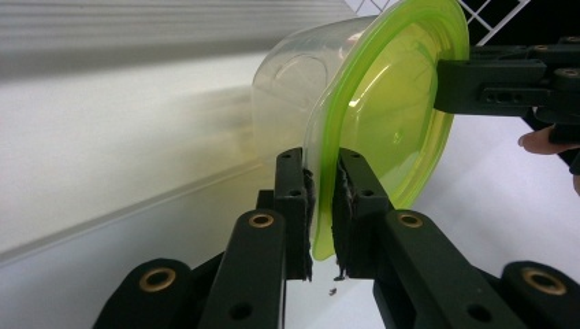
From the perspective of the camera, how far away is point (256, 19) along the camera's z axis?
0.24 metres

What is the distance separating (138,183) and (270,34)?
163mm

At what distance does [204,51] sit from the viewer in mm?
199

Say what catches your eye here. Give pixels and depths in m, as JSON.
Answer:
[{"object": "green lid", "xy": [383, 124], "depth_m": 0.121}]

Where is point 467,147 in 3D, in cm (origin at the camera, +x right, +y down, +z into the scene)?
(18.3, -1.8, 30.6)

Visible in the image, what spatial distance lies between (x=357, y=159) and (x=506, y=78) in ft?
0.28

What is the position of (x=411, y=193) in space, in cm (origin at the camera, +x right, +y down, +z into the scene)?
(7.1, 1.7, 17.3)

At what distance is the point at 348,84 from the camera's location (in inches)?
3.49

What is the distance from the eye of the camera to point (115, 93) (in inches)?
6.09

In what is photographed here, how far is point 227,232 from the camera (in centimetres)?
15.6

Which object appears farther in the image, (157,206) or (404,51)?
(157,206)

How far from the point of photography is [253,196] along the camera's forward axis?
0.571ft

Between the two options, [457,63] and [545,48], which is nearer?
[457,63]

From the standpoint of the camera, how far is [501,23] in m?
0.25

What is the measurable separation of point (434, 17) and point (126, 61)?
0.16m

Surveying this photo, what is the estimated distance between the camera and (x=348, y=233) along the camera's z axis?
7.8cm

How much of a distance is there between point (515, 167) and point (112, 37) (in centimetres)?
39.4

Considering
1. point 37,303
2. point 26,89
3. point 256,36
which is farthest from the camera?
point 256,36
